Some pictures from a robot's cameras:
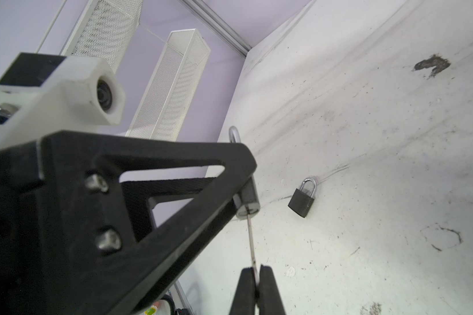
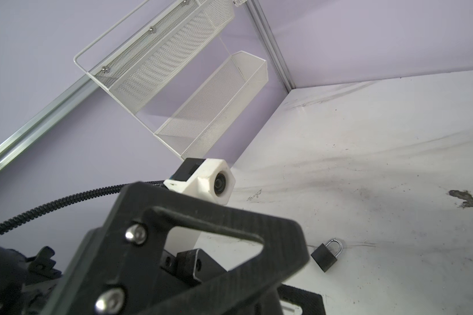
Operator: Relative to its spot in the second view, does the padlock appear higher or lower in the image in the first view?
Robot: Higher
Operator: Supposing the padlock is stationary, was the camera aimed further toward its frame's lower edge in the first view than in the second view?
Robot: Yes
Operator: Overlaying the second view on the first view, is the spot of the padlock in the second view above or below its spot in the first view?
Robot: Below
